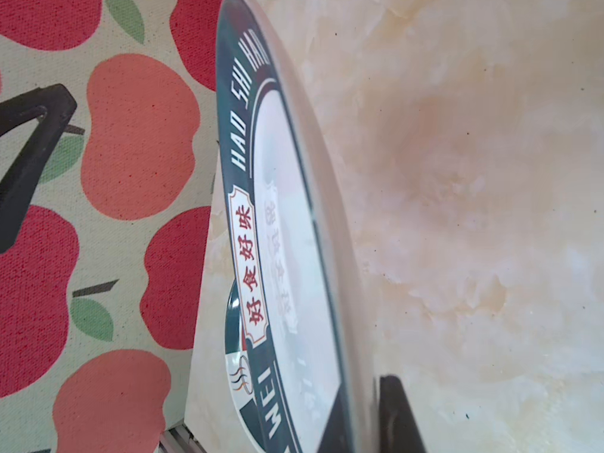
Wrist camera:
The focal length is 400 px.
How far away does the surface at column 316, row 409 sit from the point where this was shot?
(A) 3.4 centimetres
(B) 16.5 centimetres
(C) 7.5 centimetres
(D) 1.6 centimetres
(B) 16.5 centimetres
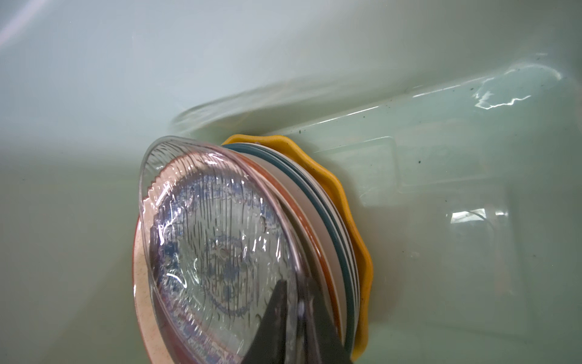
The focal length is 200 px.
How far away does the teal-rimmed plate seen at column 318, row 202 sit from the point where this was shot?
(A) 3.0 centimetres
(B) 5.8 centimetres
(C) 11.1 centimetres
(C) 11.1 centimetres
